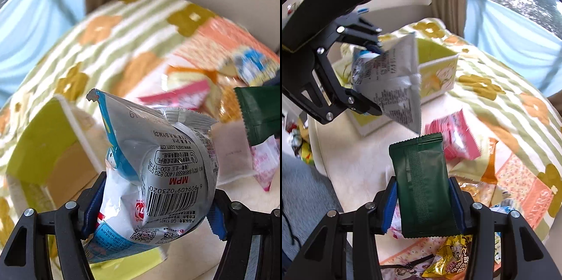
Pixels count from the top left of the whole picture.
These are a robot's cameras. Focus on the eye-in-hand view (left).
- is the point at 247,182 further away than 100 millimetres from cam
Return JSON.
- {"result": true}
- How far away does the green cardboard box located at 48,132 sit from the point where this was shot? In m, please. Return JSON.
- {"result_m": 0.296}
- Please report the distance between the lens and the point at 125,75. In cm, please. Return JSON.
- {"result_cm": 59.3}
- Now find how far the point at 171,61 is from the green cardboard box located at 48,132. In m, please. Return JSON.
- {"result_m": 0.332}
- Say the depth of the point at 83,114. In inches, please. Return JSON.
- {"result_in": 10.5}
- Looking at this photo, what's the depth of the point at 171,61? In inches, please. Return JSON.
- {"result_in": 13.7}
